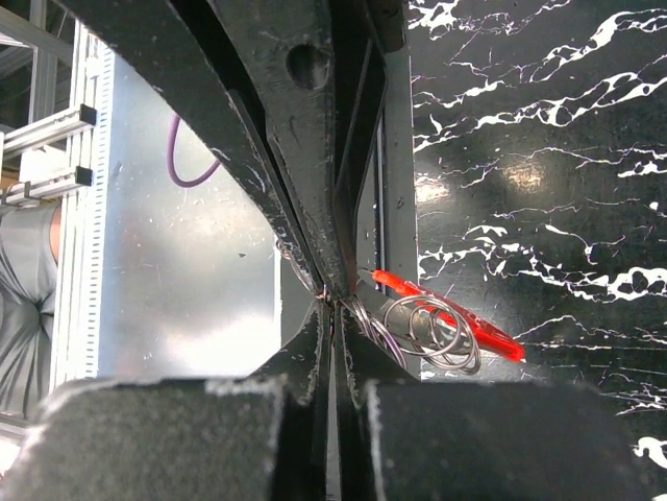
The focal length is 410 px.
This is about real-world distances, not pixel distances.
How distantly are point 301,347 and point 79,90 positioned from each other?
2.721 ft

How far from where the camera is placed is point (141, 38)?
7.6 cm

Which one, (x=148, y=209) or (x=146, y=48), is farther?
(x=148, y=209)

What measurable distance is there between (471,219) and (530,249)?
0.059 metres

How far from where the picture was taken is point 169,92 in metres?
0.088

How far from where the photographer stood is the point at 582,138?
1.153 ft

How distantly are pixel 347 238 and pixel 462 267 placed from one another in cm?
28.5

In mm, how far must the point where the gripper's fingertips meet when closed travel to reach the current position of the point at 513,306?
268

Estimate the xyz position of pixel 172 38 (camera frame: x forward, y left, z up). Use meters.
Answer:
(0.076, 0.031, 0.041)

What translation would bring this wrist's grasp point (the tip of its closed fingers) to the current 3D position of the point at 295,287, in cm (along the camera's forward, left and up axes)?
(31.8, 4.6, -1.8)

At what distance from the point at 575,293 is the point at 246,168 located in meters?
0.332

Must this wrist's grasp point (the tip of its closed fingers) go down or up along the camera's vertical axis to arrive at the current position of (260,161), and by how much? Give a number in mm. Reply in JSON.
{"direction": "up", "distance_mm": 43}

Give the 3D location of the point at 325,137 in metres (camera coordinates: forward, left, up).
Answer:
(0.094, 0.003, 0.027)

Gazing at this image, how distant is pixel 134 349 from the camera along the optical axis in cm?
58.4

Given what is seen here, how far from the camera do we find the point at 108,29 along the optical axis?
0.246 ft

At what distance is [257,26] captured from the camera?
7.3 cm

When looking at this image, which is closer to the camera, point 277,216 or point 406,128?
point 277,216

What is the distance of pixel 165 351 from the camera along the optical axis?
556 mm

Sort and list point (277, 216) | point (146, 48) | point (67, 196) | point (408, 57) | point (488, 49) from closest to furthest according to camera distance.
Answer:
point (146, 48)
point (277, 216)
point (488, 49)
point (408, 57)
point (67, 196)

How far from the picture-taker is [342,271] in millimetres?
129

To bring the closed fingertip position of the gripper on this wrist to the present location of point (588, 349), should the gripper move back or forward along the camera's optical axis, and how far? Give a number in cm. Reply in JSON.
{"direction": "forward", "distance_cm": 18.5}

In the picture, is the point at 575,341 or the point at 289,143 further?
the point at 575,341

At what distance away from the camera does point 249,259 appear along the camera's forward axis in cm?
50.4

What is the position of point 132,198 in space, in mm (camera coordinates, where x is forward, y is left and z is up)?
(619, 312, 85)

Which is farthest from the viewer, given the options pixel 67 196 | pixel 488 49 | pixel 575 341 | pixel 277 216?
pixel 67 196

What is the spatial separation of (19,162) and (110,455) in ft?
3.366

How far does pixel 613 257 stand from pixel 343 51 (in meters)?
0.320
